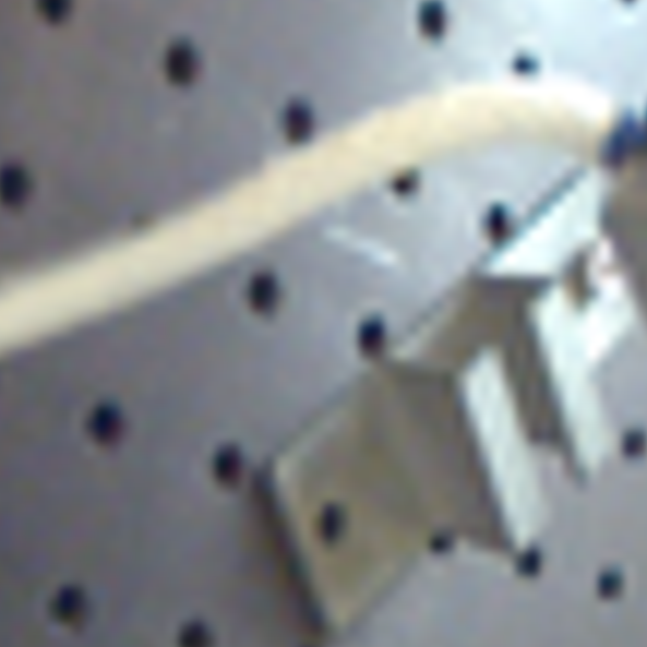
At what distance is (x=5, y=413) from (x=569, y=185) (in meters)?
0.125

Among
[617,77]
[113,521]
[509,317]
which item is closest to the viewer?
[113,521]

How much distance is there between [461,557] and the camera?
257mm

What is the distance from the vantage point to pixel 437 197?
0.819 ft

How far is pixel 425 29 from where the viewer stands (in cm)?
25.8

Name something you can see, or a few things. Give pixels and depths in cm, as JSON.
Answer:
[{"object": "fixture", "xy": [461, 437], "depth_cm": 22.7}]

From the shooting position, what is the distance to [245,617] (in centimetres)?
23.2

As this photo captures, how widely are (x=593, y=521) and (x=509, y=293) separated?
58 millimetres

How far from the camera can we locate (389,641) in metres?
0.249

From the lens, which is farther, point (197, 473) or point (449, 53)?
point (449, 53)

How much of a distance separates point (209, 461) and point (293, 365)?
2.1 centimetres

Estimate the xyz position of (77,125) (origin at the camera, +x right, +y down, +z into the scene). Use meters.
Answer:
(-0.042, -0.025, 0.211)

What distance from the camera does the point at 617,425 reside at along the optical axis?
0.278 m

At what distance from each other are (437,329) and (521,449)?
0.096 ft

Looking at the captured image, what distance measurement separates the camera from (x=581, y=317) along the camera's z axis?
0.266 metres

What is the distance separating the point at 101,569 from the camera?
0.711 feet

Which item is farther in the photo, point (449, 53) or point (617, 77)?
point (617, 77)

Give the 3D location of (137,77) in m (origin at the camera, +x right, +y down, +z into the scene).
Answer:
(-0.032, -0.032, 0.216)
